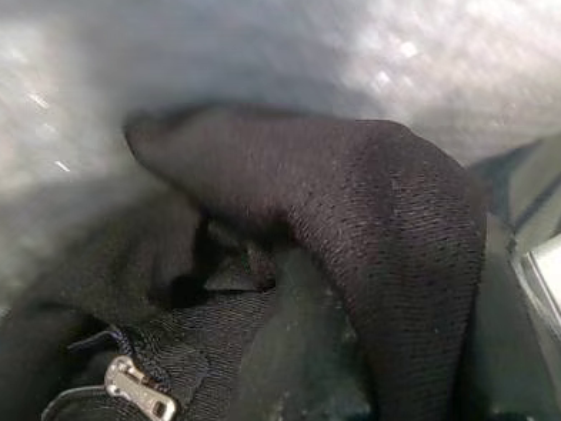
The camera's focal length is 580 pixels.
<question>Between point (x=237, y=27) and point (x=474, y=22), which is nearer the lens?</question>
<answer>Point (x=237, y=27)</answer>
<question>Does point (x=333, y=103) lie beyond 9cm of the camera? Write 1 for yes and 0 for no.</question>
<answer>1</answer>
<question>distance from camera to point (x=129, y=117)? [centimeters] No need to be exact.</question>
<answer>10cm</answer>
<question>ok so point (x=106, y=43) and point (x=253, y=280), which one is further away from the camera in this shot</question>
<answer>Point (x=253, y=280)</answer>
